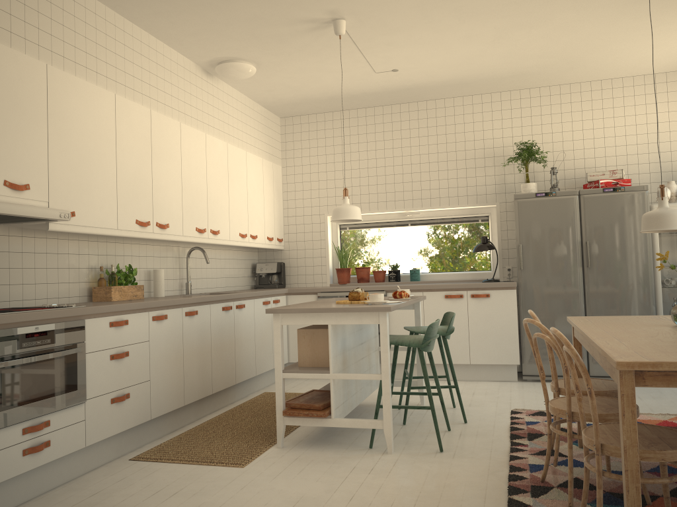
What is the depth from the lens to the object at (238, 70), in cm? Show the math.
Edge pixels: (215, 70), (256, 70)
Physical span across the view ~ 36.1 cm
Span in pixels = 256 - 215 = 41 px
Focal length ~ 590 px
Distance = focal length * physical span / span in pixels = 590 * 36.1 / 41 = 519.5 cm
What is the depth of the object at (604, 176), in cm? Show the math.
Edge pixels: (586, 177), (626, 173)
Physical span across the view ~ 37.4 cm
Span in pixels = sqrt((626 - 586)**2 + (177 - 173)**2) = 40 px
Distance = focal length * physical span / span in pixels = 590 * 37.4 / 40 = 551.6 cm
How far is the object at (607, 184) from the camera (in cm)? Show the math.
Edge pixels: (583, 185), (631, 182)
Physical span across the view ~ 45.5 cm
Span in pixels = sqrt((631 - 583)**2 + (185 - 182)**2) = 48 px
Distance = focal length * physical span / span in pixels = 590 * 45.5 / 48 = 559.3 cm
